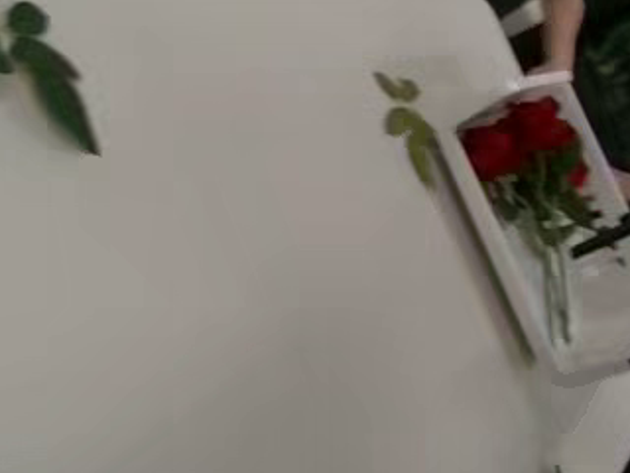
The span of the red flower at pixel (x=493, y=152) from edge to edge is 6 centimetres.
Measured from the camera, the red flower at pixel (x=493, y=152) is 95 centimetres away.
